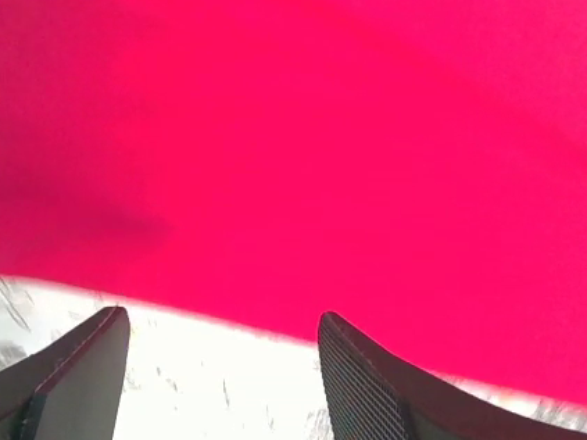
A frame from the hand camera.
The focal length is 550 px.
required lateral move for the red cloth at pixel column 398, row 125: Right.
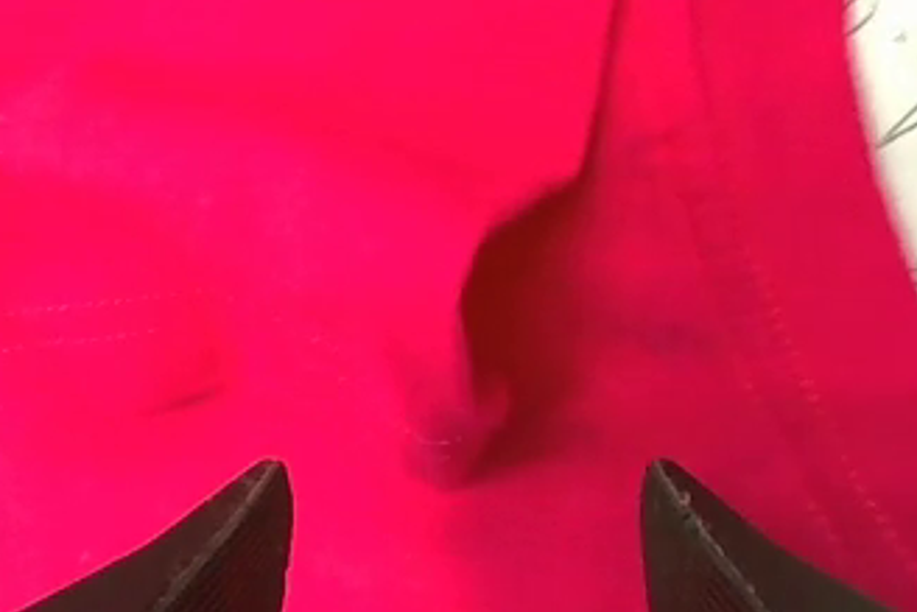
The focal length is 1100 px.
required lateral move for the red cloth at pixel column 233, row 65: Left.
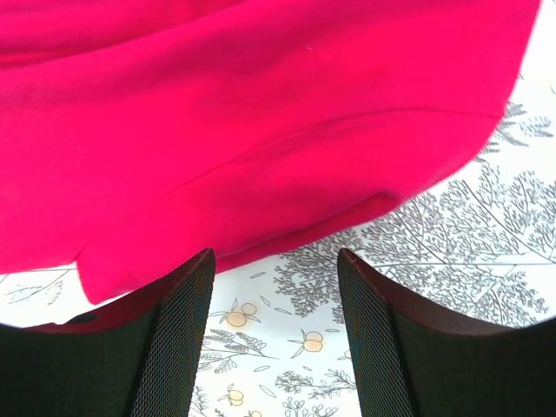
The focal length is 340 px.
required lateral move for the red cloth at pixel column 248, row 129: Left.
